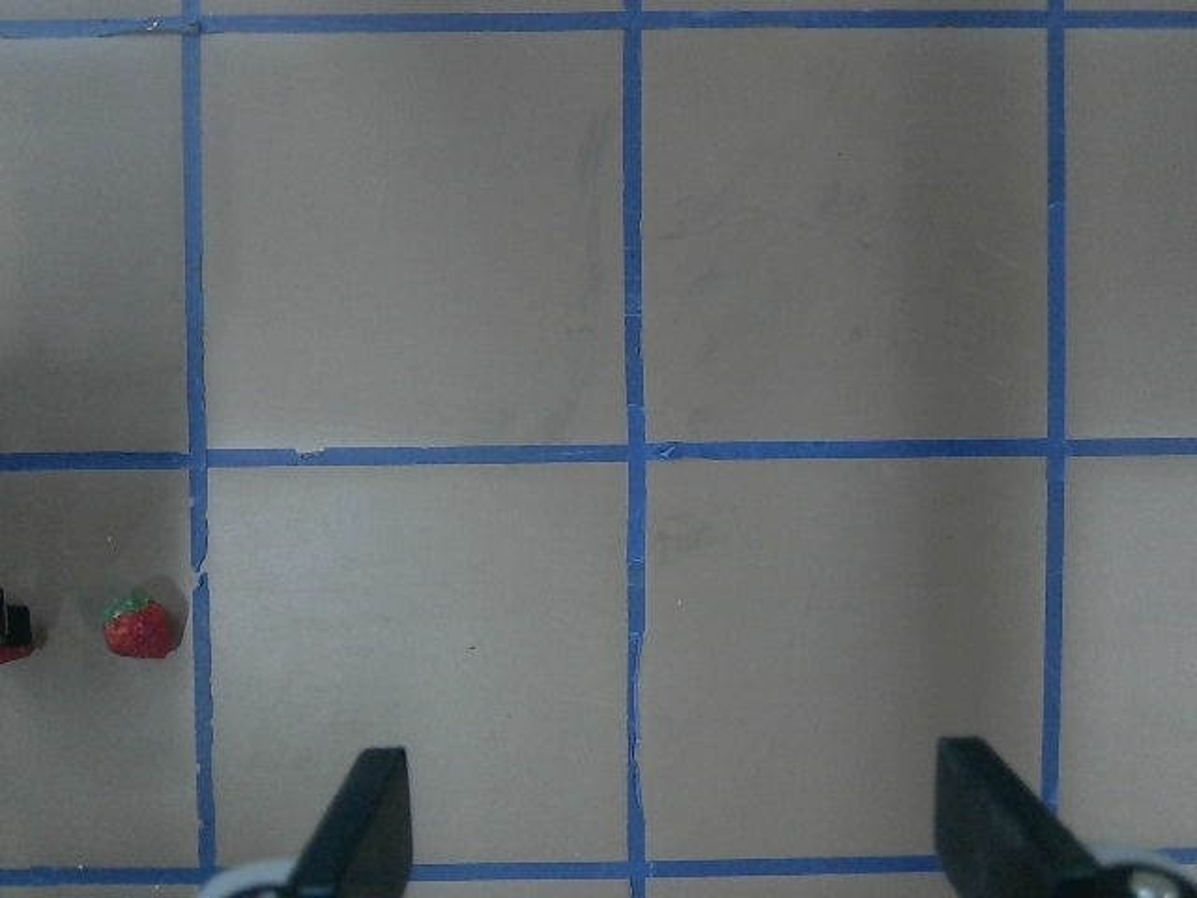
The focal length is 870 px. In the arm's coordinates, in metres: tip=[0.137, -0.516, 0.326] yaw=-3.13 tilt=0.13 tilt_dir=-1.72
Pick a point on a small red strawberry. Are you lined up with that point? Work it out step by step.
Small red strawberry: at (139, 631)
Going straight down, the gripper lands at: (617, 570)
Error right in the image ≈ -0.256 m
Error up in the image ≈ -0.025 m
Image right, in the arm's axes = (cos(yaw), sin(yaw)) = (cos(-3.13), sin(-3.13)) = (-1.000, -0.012)
Image up, in the arm's axes = (-sin(yaw), cos(yaw)) = (0.012, -1.000)
Move = error right × image right + error up × image up = -0.256 × (-1.000, -0.012) + (-0.025) × (0.012, -1.000) = (0.256, 0.028) m
Goal = tip + move = (0.137, -0.516) + (0.256, 0.028) = (0.393, -0.488) m
Length of the move = √(0.256² + 0.028²) = 0.258 m
Lined up (within 0.02 m)? 0.258 ≥ 0.02, so no
